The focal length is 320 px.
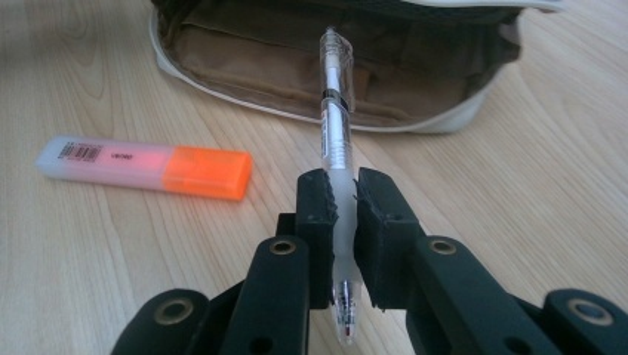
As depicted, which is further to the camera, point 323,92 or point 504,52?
point 504,52

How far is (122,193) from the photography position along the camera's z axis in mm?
173

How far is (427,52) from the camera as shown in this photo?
0.594 feet

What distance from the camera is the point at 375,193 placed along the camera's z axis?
0.277ft

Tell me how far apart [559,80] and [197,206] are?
21.4 centimetres

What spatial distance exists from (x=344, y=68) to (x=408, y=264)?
0.325ft

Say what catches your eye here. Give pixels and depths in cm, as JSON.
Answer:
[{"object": "pencil case", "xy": [245, 51], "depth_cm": 20.7}, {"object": "pen", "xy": [335, 126], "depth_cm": 10.9}, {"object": "highlighter", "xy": [144, 167], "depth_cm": 16.2}]

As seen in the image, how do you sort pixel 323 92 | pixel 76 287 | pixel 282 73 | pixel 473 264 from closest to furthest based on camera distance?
pixel 473 264
pixel 323 92
pixel 76 287
pixel 282 73

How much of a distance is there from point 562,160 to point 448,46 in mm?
83

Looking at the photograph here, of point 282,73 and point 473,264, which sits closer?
point 473,264

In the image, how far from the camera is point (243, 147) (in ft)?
0.593

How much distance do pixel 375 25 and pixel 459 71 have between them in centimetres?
5.8

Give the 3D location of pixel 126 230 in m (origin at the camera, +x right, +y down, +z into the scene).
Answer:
(-0.095, 0.027, 0.162)

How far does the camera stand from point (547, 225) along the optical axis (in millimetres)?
144

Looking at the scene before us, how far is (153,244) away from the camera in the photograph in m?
0.157

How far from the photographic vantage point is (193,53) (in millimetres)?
209

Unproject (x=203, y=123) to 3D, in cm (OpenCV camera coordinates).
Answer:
(-6.6, -3.2, 19.2)

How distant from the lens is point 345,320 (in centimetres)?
8.8
